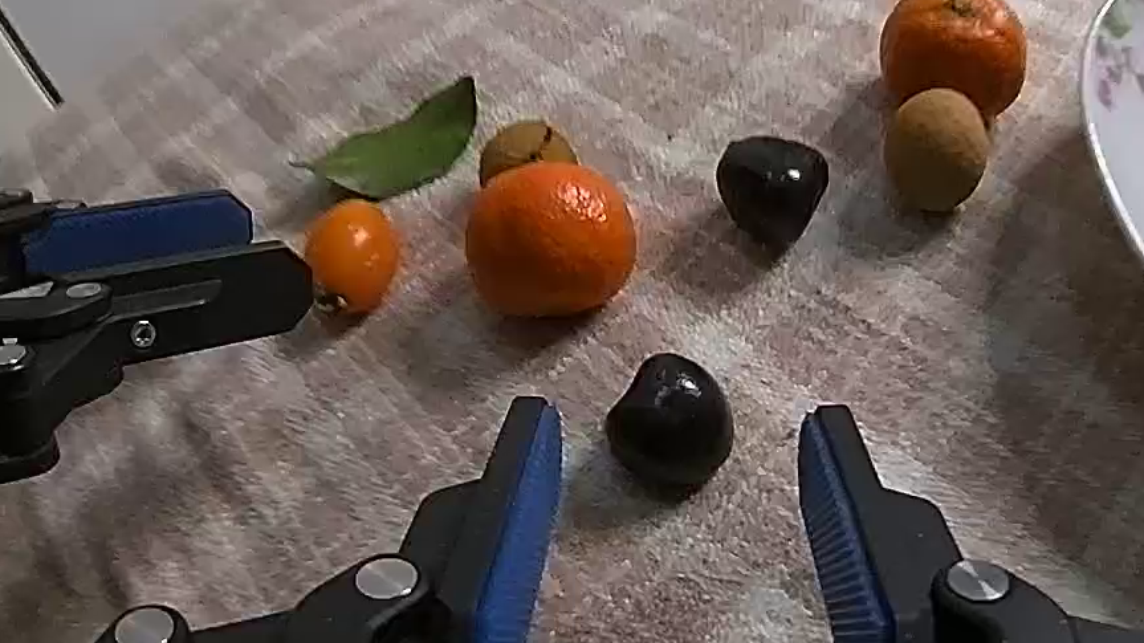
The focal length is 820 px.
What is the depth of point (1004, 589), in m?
0.072
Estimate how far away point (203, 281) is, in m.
0.139
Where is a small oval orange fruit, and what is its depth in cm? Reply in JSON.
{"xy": [351, 253], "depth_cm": 18.8}
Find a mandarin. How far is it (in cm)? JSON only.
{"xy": [952, 45], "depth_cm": 19.1}
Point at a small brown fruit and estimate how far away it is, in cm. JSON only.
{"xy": [935, 147], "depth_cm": 18.2}
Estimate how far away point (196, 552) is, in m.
0.155
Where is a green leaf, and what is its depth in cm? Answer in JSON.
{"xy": [402, 158], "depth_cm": 22.6}
